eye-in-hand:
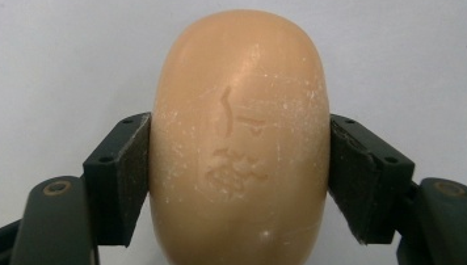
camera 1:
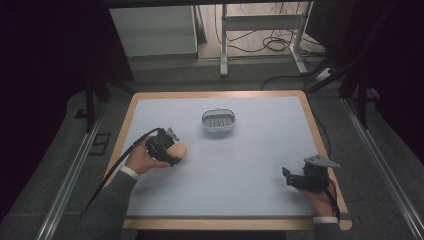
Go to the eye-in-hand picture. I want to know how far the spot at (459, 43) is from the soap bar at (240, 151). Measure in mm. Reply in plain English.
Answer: It's about 138 mm.
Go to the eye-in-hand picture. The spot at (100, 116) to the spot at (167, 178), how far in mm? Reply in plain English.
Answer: It comes to 85 mm.
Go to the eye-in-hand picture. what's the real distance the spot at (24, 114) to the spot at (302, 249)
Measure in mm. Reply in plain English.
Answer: It comes to 156 mm.
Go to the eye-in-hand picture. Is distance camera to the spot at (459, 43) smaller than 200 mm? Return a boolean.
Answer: True
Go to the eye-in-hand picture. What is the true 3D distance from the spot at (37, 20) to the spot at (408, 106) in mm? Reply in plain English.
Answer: The distance is about 202 mm.
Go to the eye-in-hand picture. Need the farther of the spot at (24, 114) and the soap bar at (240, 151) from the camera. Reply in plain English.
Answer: The spot at (24, 114), I'd say.
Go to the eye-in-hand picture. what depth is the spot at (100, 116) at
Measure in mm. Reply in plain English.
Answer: Its depth is about 148 mm.
